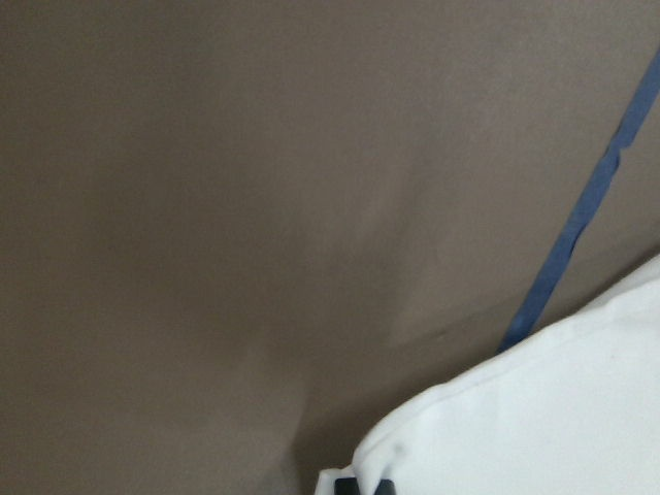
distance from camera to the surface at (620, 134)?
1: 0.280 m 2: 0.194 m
2

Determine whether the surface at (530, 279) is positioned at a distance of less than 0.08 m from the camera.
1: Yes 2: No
2

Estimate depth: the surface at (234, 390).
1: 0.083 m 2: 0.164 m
2

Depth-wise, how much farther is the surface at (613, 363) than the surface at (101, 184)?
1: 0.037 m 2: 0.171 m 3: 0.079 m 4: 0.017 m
1

